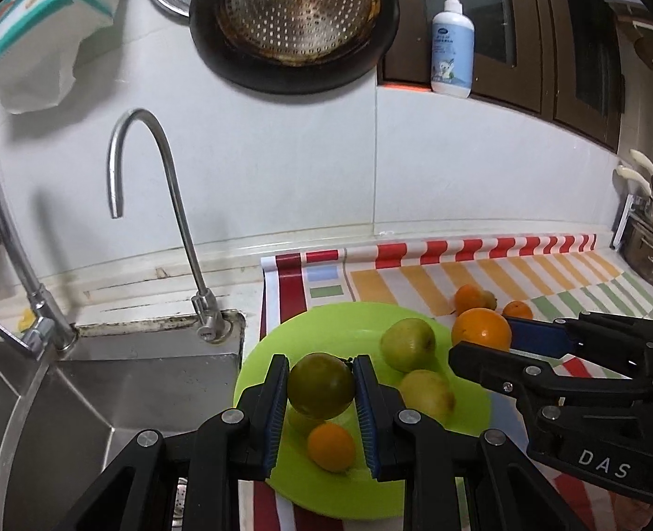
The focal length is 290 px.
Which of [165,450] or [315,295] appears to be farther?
[315,295]

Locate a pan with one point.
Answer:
(296, 29)

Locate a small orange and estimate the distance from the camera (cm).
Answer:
(331, 447), 16.6 cm

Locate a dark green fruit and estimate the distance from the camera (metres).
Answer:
(322, 385), 0.102 metres

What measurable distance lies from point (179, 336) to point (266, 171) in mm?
234

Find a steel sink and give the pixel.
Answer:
(67,393)

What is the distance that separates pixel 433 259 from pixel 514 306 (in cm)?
15.6

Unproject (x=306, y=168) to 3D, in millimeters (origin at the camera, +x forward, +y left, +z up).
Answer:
(341, 24, 120)

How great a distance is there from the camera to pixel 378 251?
0.386 m

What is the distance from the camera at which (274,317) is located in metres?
0.329

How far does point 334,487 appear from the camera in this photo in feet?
0.503

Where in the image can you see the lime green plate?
(324, 323)

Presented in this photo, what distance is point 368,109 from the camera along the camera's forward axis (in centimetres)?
31.0

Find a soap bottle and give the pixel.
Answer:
[452, 43]

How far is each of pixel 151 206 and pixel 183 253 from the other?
8.1 cm

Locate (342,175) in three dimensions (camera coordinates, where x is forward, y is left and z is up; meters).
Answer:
(0.353, -0.021, 0.115)

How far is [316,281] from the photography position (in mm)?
387

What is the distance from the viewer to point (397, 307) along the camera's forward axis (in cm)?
30.5

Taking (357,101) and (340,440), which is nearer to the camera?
(340,440)

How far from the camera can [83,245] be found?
324mm

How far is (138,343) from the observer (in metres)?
0.309

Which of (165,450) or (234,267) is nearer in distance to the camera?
(165,450)

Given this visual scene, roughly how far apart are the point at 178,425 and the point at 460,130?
0.492 m
